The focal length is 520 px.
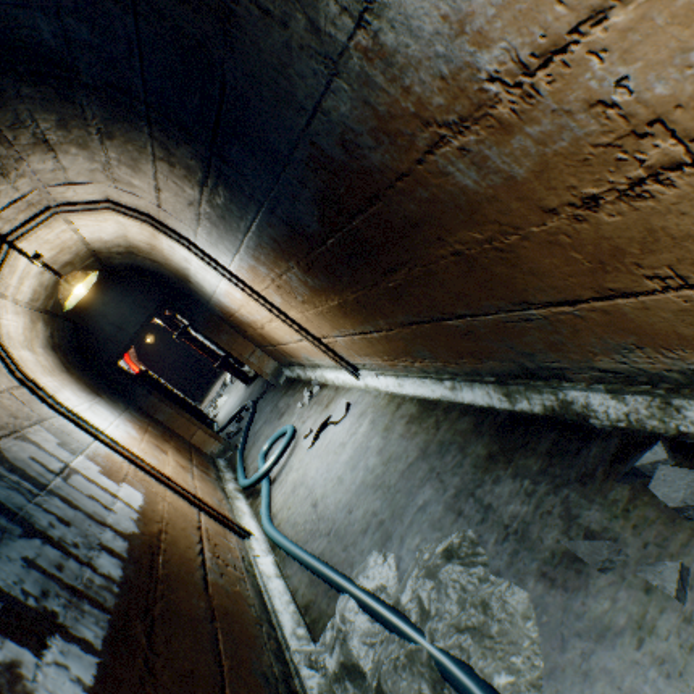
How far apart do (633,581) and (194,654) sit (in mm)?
1542

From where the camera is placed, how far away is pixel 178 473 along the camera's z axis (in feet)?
15.7

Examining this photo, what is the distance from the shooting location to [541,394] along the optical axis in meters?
2.39

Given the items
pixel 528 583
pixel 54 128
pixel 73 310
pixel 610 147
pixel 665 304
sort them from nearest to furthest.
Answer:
pixel 610 147, pixel 665 304, pixel 528 583, pixel 54 128, pixel 73 310

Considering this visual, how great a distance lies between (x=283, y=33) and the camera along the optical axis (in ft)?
4.31

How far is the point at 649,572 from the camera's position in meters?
1.57

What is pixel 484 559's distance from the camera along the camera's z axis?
2189 millimetres

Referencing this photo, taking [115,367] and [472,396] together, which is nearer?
[472,396]

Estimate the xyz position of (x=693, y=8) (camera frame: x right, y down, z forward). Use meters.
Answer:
(0.50, -0.49, 0.79)

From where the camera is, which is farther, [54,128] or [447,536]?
[54,128]

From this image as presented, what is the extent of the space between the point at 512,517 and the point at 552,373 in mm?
613

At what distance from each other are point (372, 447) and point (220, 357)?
7.62 m

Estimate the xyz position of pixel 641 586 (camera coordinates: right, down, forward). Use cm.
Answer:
(85, 70, 163)

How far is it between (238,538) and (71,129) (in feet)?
10.3

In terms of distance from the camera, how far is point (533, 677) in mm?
1707

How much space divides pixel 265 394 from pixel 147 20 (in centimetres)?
714

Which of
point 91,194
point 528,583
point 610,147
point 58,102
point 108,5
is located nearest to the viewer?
point 610,147

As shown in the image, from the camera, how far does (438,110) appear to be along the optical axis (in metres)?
1.25

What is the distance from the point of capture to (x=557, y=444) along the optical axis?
7.50ft

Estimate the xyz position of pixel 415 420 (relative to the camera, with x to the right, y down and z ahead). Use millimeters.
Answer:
(433, 480, 3485)

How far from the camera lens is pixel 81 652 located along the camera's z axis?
1500 millimetres

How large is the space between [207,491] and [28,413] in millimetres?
2112

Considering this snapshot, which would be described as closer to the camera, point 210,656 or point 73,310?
point 210,656
